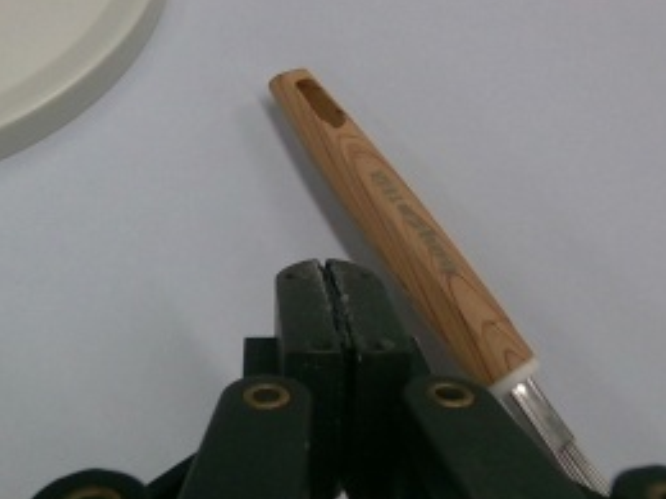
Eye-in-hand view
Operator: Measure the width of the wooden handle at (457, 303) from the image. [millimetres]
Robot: 18
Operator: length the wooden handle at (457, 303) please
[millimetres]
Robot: 120
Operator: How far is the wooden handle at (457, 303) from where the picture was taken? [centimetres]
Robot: 15.6
